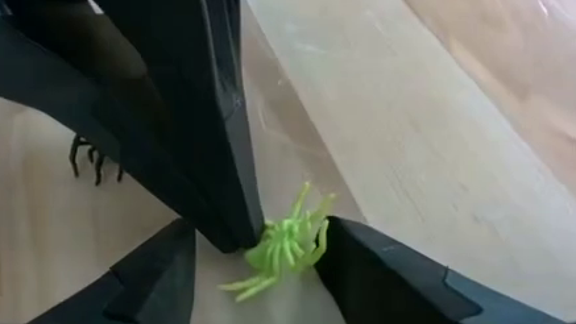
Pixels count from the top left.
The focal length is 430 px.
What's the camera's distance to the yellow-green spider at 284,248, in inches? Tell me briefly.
The camera is 3.9 inches from the yellow-green spider at 284,248.
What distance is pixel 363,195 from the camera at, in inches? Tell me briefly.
Approximately 4.1 inches.
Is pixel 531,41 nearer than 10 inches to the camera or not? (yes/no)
Yes
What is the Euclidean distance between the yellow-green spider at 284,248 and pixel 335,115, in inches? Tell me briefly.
Straight line: 1.5 inches.
